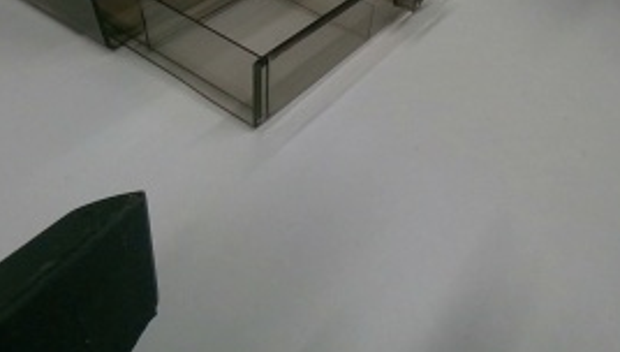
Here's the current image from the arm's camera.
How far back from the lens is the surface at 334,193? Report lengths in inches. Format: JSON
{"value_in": 7.1}
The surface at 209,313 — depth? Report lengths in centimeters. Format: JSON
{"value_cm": 15.0}
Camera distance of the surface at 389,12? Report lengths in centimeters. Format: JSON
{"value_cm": 24.4}
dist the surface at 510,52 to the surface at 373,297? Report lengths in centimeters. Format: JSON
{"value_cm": 15.4}
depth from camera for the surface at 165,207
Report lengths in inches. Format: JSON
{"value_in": 6.9}
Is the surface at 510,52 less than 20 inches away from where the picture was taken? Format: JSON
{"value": true}
